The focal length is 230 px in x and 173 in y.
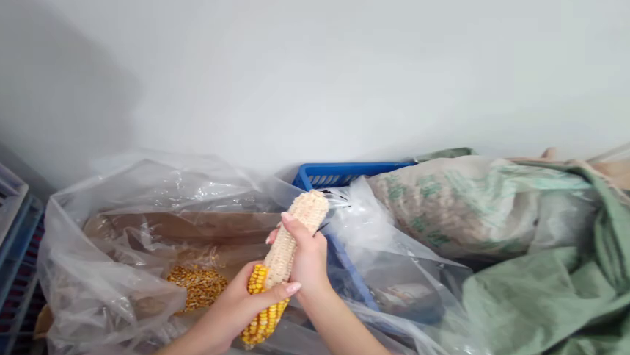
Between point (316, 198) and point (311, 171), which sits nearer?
point (316, 198)

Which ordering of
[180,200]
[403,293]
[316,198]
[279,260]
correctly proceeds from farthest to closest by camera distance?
[403,293]
[180,200]
[316,198]
[279,260]

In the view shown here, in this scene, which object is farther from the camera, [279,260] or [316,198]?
[316,198]

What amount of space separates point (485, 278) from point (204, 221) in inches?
20.53

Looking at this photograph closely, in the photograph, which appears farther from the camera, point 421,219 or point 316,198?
point 421,219

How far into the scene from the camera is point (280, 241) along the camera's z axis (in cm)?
24.3

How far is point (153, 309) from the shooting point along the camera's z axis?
206mm

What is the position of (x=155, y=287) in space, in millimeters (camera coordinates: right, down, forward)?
(-181, 165, 209)

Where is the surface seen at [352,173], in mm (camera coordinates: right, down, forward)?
(94, -10, 653)

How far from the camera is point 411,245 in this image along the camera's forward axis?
0.412 meters

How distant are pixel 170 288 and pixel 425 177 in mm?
529

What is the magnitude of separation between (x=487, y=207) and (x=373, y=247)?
194 millimetres

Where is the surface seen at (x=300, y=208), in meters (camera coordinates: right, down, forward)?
(-0.016, 0.045, 0.256)

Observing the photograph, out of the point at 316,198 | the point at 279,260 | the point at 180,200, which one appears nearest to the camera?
the point at 279,260

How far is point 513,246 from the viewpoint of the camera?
44.2 centimetres

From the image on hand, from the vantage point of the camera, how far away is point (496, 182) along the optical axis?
47.4cm

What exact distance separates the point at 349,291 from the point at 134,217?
17.13 inches

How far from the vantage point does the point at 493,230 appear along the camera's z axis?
16.64 inches

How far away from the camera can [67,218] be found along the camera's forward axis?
0.581 ft

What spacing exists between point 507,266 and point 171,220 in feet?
2.127

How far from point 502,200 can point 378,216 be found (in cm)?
18.2

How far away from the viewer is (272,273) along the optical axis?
225mm

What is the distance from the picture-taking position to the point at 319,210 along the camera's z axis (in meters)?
0.259
